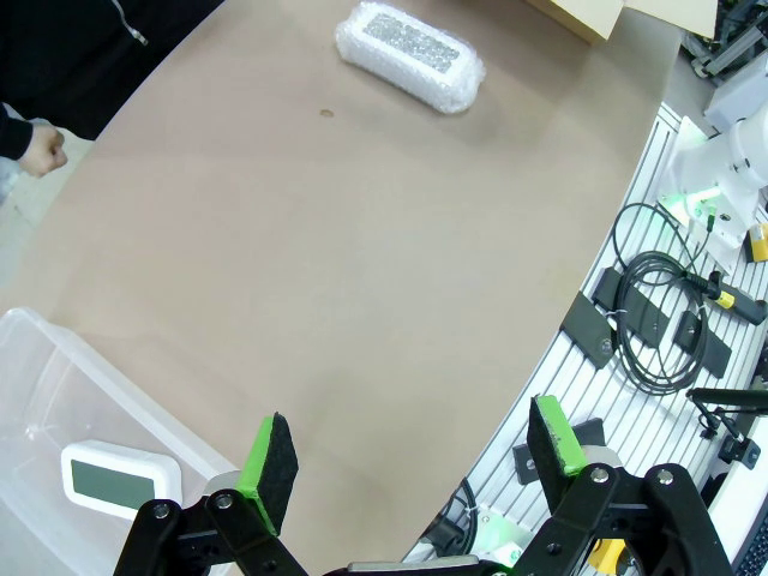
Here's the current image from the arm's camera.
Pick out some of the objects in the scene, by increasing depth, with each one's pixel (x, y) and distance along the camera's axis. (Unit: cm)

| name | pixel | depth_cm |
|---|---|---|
| white digital device | [103, 477] | 35.9 |
| clear plastic bin | [57, 391] | 40.9 |
| bubble-wrapped white device | [417, 58] | 43.4 |
| coiled black cable | [454, 532] | 54.2 |
| black rectangular plate | [589, 432] | 58.6 |
| black rectangular plate | [592, 333] | 60.5 |
| black rectangular plate | [649, 324] | 61.8 |
| black rectangular plate | [717, 352] | 62.8 |
| coiled black cable | [655, 270] | 63.3 |

